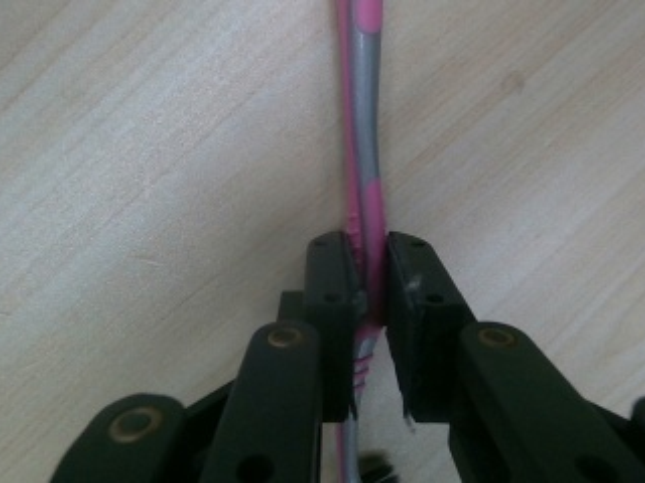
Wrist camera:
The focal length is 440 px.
Q1. Estimate the camera's range to the toothbrush seen at (361, 121). Answer in millimeters.
A1. 99 millimetres from the camera.

Q2. Checking: how far is the spot at pixel (446, 300) from my camera right now in millimeters?
A2. Maybe 74 millimetres.

Q3. Please compute the straight-line distance between the spot at pixel (140, 218) and the toothbrush seen at (361, 121). Answer in millimeters.
A3. That's roughly 56 millimetres.

